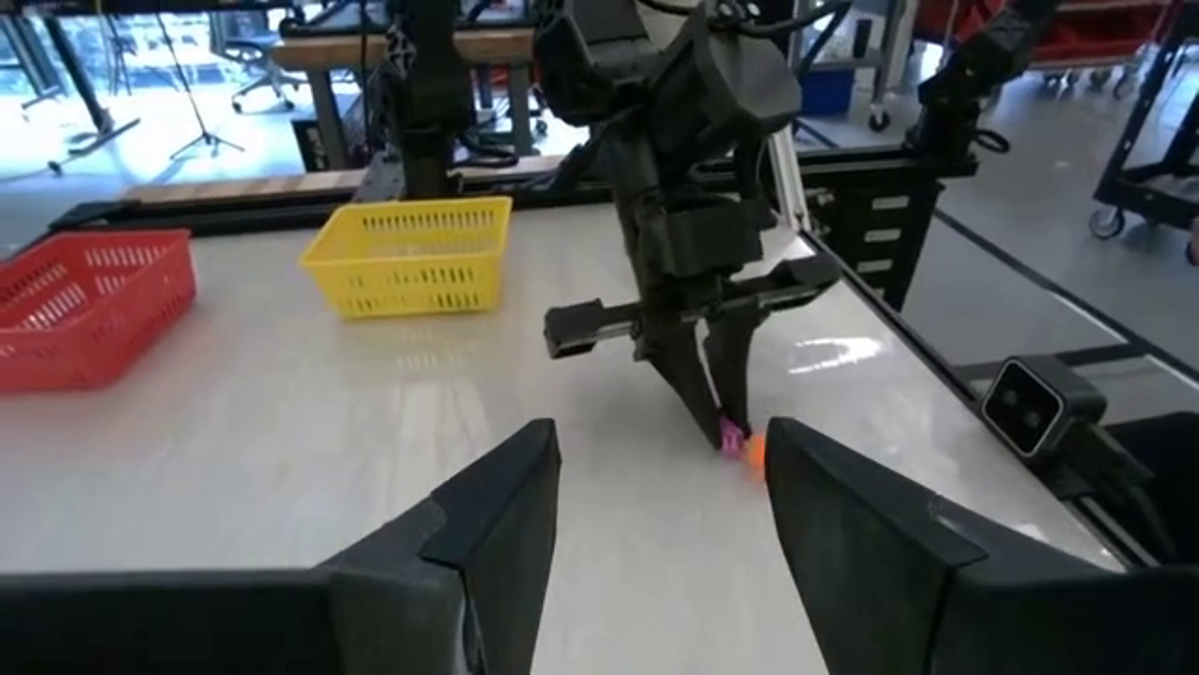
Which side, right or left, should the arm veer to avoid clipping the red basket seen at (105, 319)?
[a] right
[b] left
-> a
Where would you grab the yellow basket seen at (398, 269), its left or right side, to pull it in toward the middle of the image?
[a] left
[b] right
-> b
